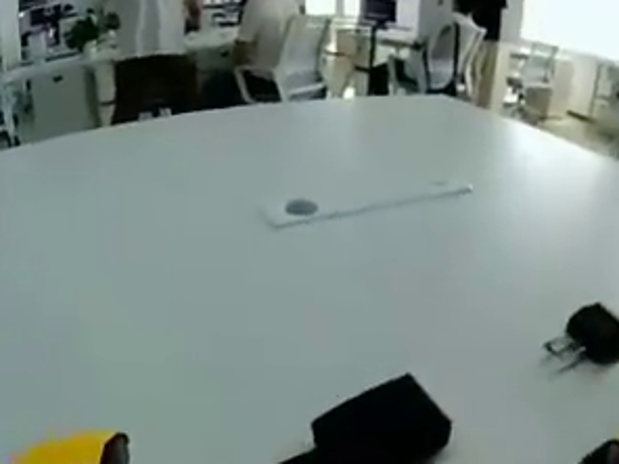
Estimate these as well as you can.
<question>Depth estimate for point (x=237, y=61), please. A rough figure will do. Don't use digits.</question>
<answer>nine feet</answer>
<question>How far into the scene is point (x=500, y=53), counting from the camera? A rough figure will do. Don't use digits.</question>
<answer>eleven feet</answer>
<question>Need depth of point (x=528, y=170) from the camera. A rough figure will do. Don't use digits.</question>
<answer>two feet</answer>
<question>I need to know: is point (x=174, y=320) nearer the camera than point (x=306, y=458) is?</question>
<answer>no</answer>
